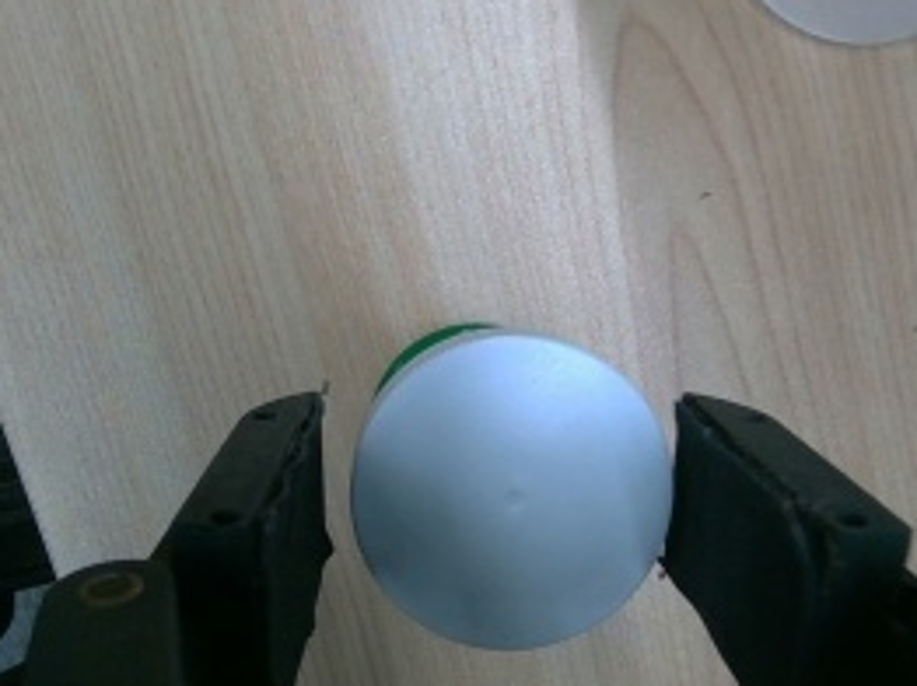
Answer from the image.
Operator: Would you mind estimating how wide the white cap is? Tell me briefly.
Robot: Maybe 3.7 cm.
